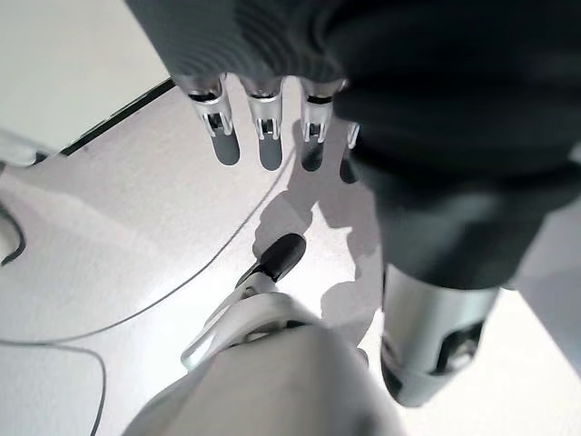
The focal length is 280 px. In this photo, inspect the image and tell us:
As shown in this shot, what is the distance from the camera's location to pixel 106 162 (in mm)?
597

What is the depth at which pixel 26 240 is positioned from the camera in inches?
22.61

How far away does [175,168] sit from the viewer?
618mm

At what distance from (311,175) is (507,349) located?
652 millimetres

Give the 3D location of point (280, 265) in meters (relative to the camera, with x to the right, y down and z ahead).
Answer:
(-0.009, 0.054, 0.581)

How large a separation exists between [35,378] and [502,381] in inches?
41.67

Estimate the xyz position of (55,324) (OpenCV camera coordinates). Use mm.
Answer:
(-465, 173, 576)

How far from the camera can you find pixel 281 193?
0.650 meters

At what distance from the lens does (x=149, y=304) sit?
0.600 meters

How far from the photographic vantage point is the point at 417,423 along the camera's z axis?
672 mm

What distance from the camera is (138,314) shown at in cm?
59.9

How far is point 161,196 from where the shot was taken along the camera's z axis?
611 mm

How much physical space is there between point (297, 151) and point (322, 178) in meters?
0.087

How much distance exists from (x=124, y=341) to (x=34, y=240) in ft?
0.898

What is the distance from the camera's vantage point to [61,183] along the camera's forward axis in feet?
1.917

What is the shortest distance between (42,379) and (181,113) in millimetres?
624

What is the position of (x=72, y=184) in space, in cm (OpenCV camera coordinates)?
(-44.0, -11.3, 58.7)

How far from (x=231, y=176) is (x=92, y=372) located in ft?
1.659
